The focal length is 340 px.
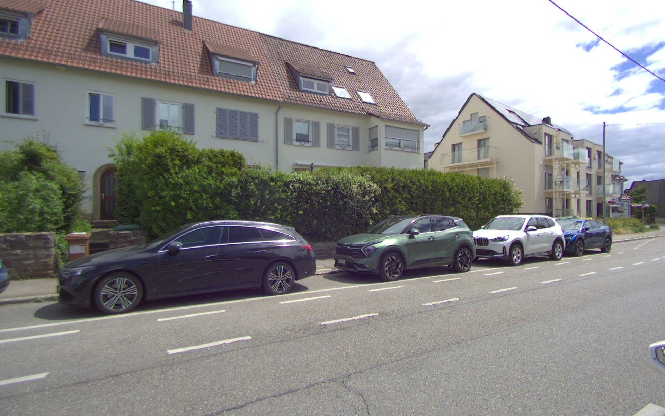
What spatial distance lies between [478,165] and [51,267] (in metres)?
31.7

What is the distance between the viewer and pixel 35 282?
296 inches

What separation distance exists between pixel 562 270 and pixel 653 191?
268 ft

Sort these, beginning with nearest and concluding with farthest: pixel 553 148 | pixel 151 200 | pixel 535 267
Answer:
pixel 151 200 → pixel 535 267 → pixel 553 148

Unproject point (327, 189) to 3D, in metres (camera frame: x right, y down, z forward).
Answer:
(-0.27, -0.69, 11.57)

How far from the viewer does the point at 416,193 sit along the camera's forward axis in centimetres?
1405

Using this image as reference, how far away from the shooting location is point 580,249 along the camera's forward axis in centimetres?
1553

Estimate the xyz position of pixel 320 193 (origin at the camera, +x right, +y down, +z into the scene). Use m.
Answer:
(-0.48, -0.55, 11.50)

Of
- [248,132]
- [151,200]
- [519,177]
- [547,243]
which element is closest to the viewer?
[151,200]

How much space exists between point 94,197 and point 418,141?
61.2ft

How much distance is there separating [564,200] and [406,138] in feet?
70.6

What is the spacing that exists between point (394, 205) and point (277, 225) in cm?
493

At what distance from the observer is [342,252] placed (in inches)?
342

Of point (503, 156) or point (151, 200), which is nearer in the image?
point (151, 200)

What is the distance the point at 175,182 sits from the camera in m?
9.41

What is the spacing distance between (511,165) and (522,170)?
101 centimetres

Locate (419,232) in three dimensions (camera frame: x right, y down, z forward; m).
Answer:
(2.29, 0.56, 9.18)

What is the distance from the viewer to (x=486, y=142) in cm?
3229

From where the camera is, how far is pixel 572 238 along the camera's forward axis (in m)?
13.7

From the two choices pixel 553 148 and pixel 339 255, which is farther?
pixel 553 148

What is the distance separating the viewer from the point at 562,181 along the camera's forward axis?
31050 millimetres

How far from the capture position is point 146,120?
1656cm

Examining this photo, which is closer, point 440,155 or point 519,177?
point 519,177
